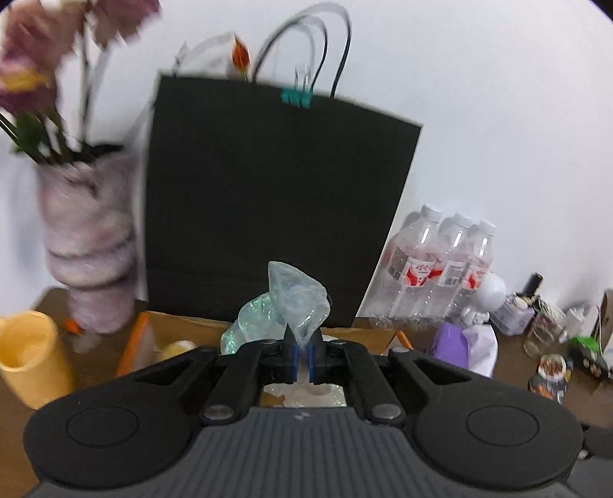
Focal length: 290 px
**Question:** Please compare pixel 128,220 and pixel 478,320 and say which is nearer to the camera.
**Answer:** Should be pixel 128,220.

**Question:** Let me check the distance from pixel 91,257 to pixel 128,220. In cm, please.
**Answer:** About 6.3cm.

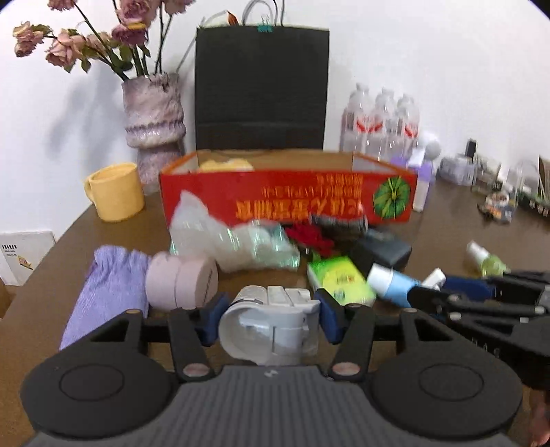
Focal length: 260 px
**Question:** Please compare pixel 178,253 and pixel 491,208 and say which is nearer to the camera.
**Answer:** Should be pixel 178,253.

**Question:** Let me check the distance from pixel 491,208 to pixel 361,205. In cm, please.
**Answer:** About 43.0cm.

